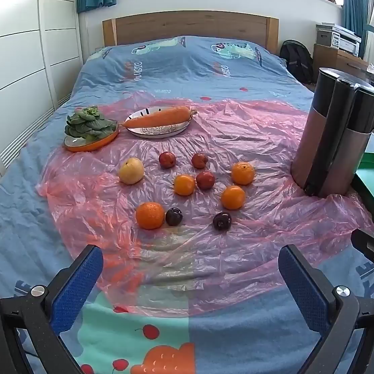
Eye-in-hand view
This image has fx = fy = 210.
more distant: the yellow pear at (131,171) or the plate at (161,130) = the plate
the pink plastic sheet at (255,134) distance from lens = 497 mm
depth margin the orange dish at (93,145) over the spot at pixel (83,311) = 277 mm
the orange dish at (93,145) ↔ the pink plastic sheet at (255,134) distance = 415 mm
